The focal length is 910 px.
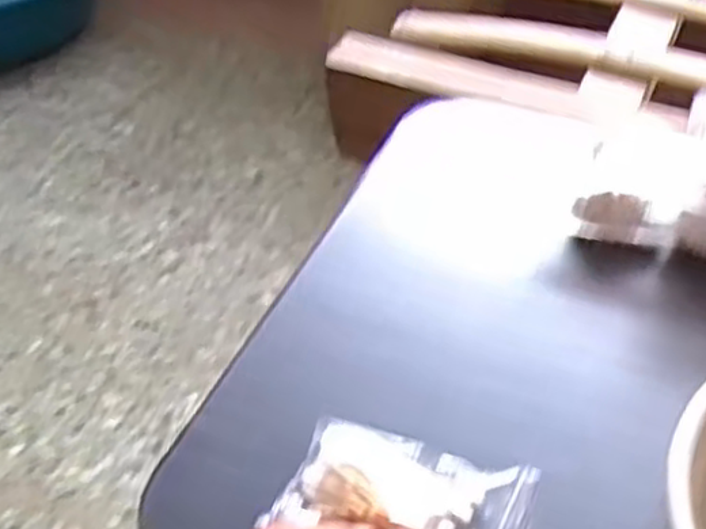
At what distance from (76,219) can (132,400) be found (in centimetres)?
34.3

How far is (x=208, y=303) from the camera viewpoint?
1.242m

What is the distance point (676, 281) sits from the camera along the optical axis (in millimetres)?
532

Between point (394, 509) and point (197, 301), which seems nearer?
point (394, 509)

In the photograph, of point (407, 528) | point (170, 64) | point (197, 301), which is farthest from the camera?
point (170, 64)

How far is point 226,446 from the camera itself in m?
0.476

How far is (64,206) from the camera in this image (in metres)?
1.384

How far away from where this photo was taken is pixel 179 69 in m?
1.621

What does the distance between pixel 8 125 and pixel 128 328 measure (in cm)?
49.9

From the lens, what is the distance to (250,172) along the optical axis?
1381mm

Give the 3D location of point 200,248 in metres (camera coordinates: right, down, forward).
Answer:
(-0.203, -0.019, 1.297)

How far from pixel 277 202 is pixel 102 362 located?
340mm

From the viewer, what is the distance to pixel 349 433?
17.97 inches

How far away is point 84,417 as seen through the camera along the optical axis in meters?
1.119

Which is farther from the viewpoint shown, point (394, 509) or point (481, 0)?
point (481, 0)

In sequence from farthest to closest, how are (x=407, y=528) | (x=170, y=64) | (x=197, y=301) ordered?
(x=170, y=64) → (x=197, y=301) → (x=407, y=528)

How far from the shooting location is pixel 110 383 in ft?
3.755

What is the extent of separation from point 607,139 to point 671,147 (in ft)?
0.139

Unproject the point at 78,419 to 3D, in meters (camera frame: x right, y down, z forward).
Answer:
(-0.316, 0.184, 1.119)

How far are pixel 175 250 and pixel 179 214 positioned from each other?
0.235 ft

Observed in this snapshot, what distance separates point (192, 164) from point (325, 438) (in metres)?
1.008

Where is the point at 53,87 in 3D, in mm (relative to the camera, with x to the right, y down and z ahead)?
(-482, -288, 1611)
